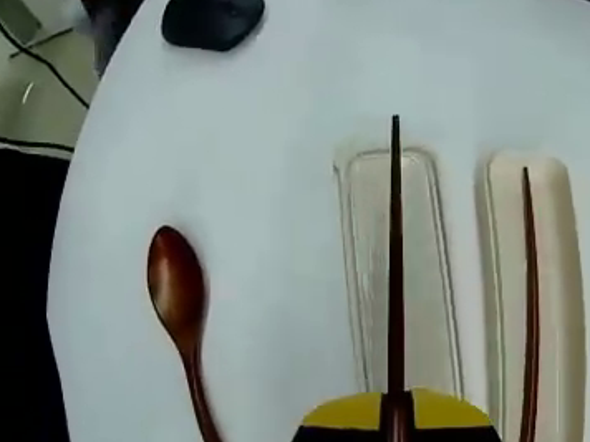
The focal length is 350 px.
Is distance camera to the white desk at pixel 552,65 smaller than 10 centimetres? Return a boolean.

false

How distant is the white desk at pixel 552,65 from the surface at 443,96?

It comes to 10.3 centimetres.

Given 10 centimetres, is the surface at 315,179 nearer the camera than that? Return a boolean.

false

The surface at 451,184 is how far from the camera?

Looks like 18.6 centimetres.

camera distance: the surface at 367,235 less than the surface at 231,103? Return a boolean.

true

